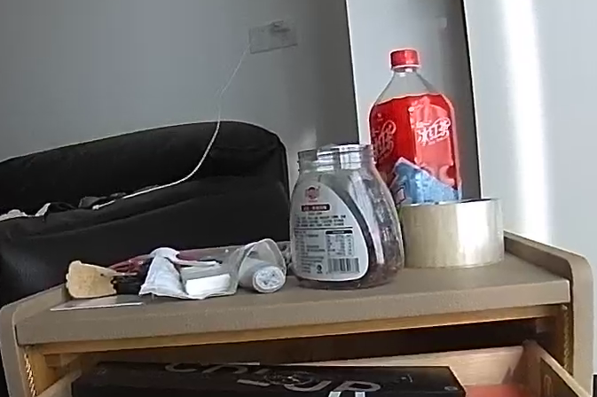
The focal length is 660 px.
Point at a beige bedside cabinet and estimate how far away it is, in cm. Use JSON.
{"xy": [288, 302], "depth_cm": 45.8}
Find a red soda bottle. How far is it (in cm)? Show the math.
Location: (414, 120)
Edges: (369, 130), (455, 122)
Apparent span = √((455 - 369)² + (130 - 122)²) = 86 px
Physical span ≈ 8.9 cm
Depth = focal length · physical span / apparent span = 660 · 8.9 / 86 = 68.3 cm
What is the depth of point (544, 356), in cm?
46.2
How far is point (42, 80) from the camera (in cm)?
242.7
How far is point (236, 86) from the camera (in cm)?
205.3
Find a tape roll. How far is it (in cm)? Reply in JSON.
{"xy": [452, 231], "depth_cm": 54.3}
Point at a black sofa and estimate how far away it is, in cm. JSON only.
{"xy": [106, 238], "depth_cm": 120.7}
